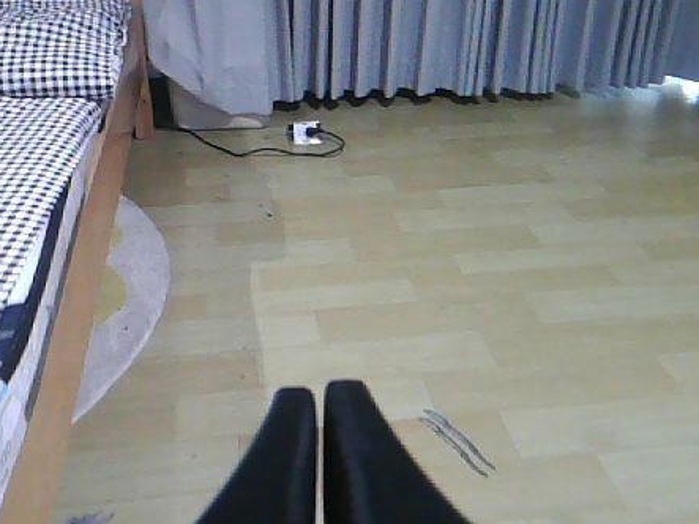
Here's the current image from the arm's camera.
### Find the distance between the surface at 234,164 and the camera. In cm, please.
248.8 centimetres

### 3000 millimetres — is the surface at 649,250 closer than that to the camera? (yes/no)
yes

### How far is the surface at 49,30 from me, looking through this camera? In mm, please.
1635 millimetres

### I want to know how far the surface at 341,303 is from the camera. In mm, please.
1826 millimetres

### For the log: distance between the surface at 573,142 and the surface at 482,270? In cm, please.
94.3 centimetres

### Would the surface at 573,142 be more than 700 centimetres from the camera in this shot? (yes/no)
no

